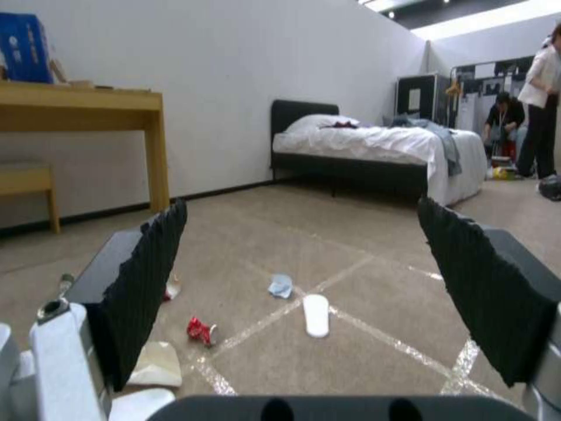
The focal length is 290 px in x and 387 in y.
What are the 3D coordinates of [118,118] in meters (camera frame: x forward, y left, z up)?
(2.370, 1.375, 0.581)

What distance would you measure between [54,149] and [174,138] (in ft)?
3.19

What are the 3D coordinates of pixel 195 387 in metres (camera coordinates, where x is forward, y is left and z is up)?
(0.851, 0.262, -0.397)

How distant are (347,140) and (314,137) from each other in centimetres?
44.6

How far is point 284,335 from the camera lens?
3.514 ft

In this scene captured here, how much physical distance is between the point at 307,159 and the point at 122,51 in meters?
2.01

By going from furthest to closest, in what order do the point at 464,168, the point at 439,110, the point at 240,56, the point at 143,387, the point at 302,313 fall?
the point at 439,110 > the point at 240,56 > the point at 464,168 > the point at 302,313 > the point at 143,387

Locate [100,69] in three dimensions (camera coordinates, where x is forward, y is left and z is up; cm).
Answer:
(236.6, 152.7, 88.5)

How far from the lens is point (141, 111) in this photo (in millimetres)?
2417

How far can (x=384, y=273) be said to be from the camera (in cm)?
151.2

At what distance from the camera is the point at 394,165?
2.64 metres

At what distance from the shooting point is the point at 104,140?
8.069ft

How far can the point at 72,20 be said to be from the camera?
221.4 centimetres

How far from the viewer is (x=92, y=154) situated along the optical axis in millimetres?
2405

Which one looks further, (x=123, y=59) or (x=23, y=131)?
(x=123, y=59)

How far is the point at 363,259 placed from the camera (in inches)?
65.67

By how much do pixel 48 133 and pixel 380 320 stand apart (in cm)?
256.1

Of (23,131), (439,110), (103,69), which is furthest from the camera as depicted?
(439,110)

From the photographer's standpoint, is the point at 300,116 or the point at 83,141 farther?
the point at 300,116

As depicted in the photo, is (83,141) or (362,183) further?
(362,183)

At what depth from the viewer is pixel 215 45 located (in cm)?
308.7

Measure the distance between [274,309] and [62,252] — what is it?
1.46 meters

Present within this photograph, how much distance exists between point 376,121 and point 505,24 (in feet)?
8.70
